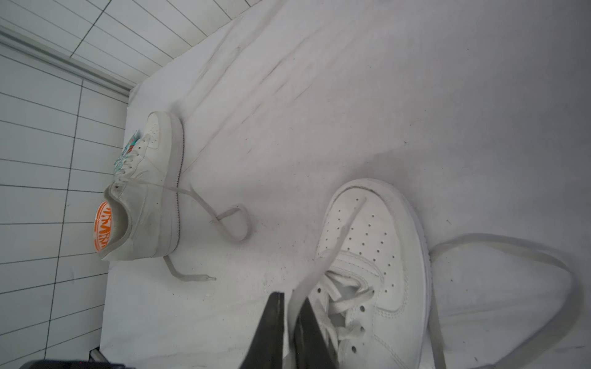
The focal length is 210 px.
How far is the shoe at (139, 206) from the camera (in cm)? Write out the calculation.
Physical span: about 21.1 cm
Opposite edges: (137, 258), (143, 135)
Span in the image = sqrt((143 - 137)^2 + (258 - 135)^2) = 123 px
Depth = focal length * physical span / span in the image = 210 * 21.1 / 123 = 36.0 cm
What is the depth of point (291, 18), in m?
0.315
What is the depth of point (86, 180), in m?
0.594
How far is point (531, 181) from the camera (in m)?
0.162
